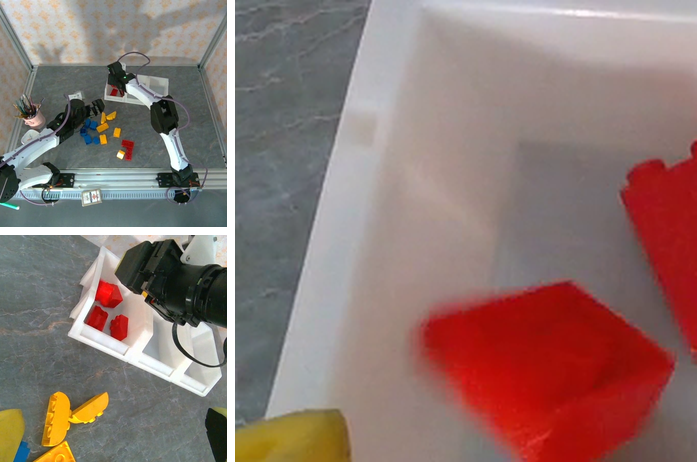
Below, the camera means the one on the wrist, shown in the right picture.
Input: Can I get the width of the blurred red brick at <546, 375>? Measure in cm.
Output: 4.0 cm
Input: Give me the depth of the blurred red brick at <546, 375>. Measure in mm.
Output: 140 mm
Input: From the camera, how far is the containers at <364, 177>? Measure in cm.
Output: 14.0 cm
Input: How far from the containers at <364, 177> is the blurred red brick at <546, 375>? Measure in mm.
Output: 47 mm
